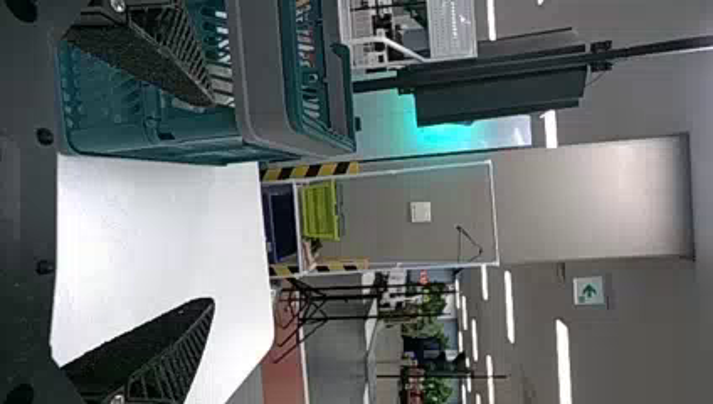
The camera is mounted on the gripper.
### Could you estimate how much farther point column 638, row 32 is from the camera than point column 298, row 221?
0.47 m.

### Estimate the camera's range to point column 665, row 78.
2.28 m.

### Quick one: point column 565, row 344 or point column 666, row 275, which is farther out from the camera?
Point column 565, row 344.

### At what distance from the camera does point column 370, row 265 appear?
2.36 m.

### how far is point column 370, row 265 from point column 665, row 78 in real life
2.20 m.

